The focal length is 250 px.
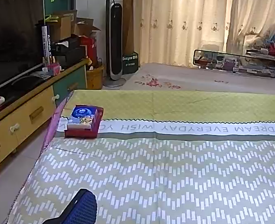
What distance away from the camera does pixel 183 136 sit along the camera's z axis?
1.626 feet

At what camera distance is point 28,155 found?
64.28 inches

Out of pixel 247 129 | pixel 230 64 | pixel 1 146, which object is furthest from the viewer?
pixel 230 64

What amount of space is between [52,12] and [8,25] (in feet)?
2.62

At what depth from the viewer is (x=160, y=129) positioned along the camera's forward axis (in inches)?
20.56

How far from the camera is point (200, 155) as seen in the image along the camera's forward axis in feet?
1.45

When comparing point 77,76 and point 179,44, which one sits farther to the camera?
point 179,44

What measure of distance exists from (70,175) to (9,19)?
1.76 m

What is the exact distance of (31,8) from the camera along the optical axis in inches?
73.37

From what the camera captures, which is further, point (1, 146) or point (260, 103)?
point (1, 146)

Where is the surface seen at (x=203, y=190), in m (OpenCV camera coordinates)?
(0.098, 0.120, 0.364)

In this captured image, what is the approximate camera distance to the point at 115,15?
2430mm

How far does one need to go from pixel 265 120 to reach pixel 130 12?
2672 mm

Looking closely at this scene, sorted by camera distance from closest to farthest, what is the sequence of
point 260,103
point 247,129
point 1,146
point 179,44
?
point 247,129
point 260,103
point 1,146
point 179,44

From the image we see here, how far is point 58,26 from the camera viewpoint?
205.1cm

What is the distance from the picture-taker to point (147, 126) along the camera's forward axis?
0.54 m

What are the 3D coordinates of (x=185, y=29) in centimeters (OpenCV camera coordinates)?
(54.8, -98.7, 286.8)

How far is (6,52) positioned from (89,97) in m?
1.50

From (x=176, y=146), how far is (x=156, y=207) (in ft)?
0.50

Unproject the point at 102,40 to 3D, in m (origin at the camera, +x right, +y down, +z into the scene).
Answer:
(-0.396, -0.752, 2.620)

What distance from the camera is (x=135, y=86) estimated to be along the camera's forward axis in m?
2.23

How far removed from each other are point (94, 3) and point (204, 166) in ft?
8.32

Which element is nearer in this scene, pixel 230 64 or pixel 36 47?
pixel 36 47
